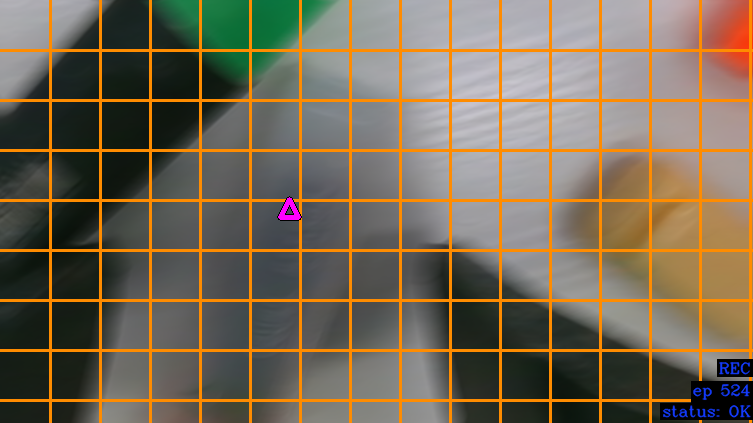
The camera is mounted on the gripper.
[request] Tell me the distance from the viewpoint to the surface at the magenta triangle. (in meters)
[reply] 0.141 metres
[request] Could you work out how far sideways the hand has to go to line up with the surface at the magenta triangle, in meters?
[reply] right: 0.004 metres
